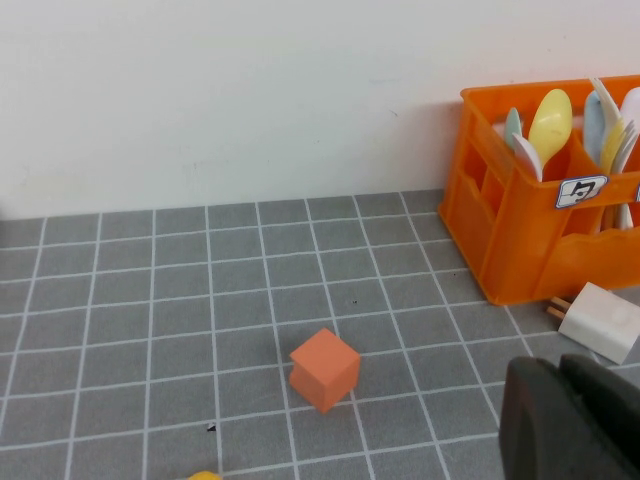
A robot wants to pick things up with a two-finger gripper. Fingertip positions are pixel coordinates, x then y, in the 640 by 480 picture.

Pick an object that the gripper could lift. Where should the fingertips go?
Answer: [[305, 333], [347, 428]]

